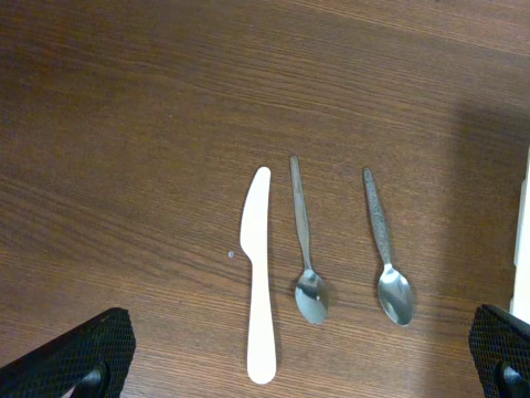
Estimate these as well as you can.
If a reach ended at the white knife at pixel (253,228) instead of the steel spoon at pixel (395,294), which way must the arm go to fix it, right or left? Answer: right
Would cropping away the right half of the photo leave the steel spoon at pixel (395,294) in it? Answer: no
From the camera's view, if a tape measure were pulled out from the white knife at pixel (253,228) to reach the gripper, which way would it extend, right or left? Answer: right
